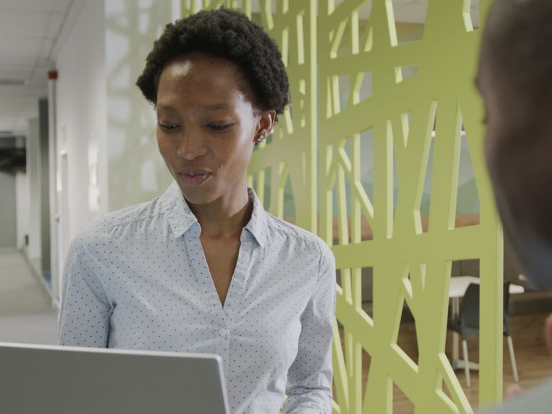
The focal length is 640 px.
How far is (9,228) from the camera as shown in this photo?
17000 millimetres

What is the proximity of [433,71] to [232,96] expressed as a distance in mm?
567

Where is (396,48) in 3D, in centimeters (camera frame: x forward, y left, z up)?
(172, -32, 42)

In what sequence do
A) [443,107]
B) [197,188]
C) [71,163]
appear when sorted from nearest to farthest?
[197,188] < [443,107] < [71,163]

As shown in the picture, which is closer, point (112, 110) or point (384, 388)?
point (384, 388)

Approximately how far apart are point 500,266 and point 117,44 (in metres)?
3.32

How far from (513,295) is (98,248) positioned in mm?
5656

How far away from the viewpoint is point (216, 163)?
1198 millimetres

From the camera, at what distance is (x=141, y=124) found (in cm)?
416

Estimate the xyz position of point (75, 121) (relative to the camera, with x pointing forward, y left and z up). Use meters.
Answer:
(5.89, 1.87, 0.79)

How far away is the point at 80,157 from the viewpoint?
557 centimetres

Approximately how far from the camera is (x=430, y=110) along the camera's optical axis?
1566 millimetres

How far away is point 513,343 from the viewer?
585 cm

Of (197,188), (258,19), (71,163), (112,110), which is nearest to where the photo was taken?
(197,188)

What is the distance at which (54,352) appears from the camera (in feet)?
2.28

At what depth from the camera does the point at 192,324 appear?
3.70 feet

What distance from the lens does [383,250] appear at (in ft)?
5.93

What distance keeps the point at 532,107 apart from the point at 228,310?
89 cm

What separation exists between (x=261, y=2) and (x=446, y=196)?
62.4 inches

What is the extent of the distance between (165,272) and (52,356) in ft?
1.56

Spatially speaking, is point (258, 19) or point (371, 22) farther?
point (258, 19)

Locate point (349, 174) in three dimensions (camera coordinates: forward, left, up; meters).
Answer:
(2.03, -0.23, 0.10)
